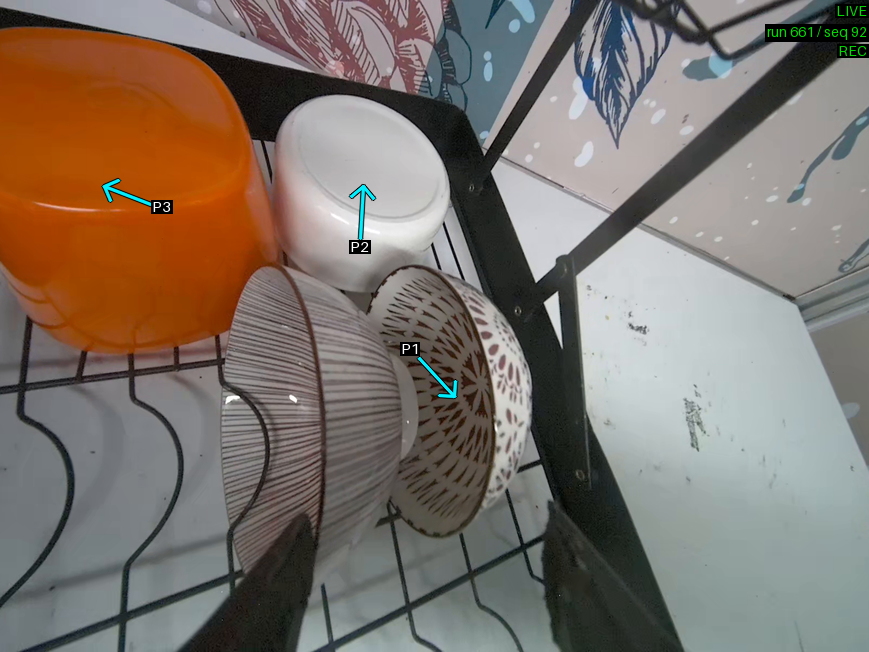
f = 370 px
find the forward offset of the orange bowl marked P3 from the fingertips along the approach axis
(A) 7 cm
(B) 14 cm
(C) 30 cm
(A) 7 cm
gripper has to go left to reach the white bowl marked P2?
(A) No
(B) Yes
(B) Yes
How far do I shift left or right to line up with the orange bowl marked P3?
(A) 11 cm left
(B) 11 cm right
(A) 11 cm left
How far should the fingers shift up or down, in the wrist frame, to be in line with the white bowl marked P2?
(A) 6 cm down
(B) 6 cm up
(B) 6 cm up
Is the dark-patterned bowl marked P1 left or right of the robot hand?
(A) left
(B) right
(B) right
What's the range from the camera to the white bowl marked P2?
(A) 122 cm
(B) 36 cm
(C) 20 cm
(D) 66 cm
(C) 20 cm
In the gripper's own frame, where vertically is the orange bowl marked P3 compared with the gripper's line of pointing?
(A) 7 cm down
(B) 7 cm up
(B) 7 cm up
